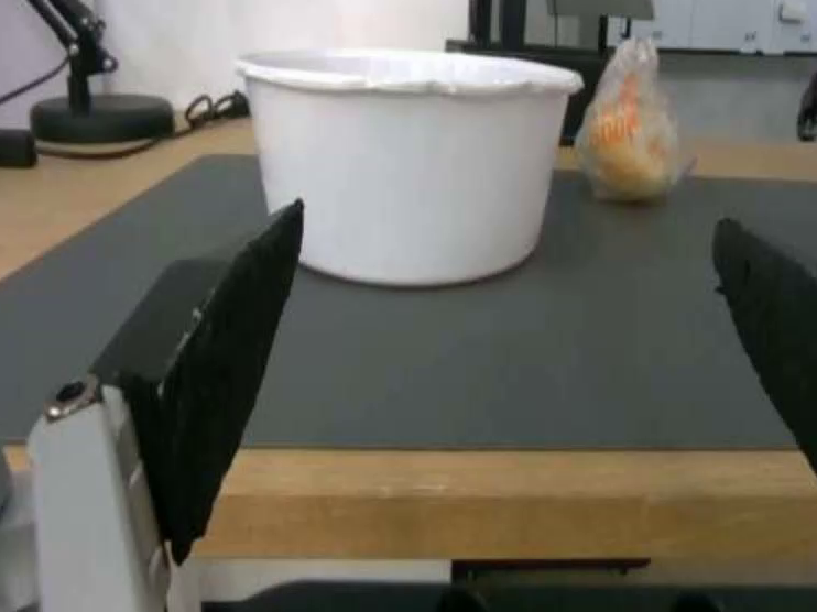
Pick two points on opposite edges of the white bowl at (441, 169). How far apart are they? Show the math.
Physical size ≈ 17.5 cm
Edge pixels: (260, 162), (551, 174)
Apparent size = √((551 - 260)² + (174 - 162)²) = 291 px
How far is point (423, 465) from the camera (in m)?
0.199
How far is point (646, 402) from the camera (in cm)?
23.3
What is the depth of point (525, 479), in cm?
19.6
